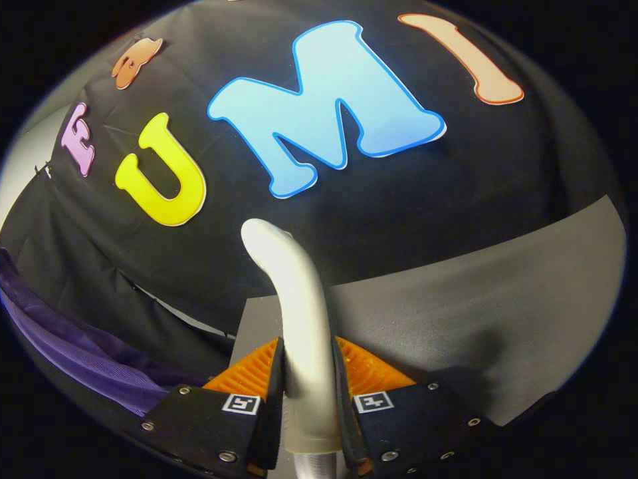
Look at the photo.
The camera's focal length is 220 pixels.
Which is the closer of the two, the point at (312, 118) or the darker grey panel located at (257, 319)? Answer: The darker grey panel located at (257, 319).
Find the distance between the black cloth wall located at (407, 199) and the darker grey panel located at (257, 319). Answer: 350 millimeters.
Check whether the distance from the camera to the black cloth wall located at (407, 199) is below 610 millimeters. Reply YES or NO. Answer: YES.
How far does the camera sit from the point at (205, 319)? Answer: 836 millimeters.
